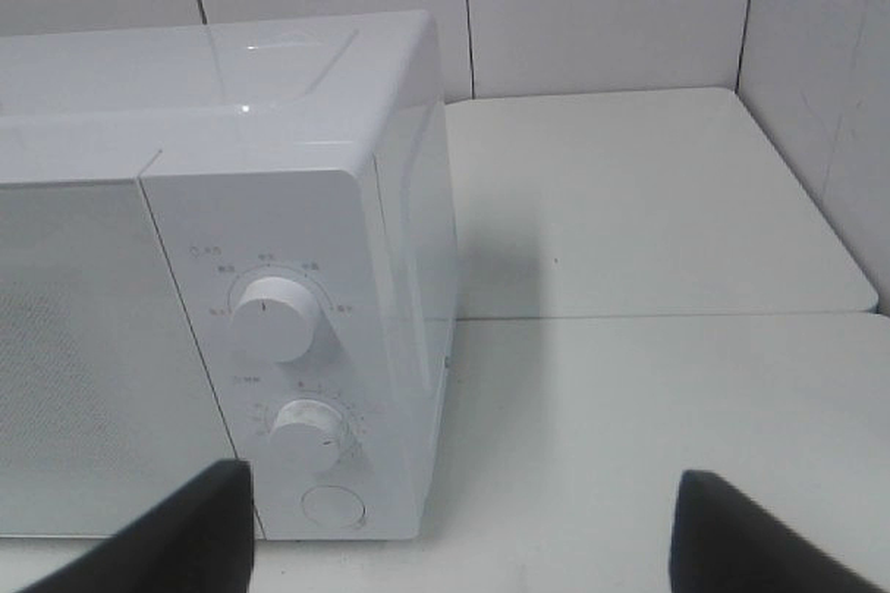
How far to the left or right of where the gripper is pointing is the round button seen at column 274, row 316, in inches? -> 3.2 inches left.
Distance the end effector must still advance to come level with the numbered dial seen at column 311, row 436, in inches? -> Approximately 8.5 inches.
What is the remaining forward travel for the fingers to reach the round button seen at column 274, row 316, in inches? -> Approximately 7.8 inches.
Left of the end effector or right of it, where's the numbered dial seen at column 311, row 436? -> Left.
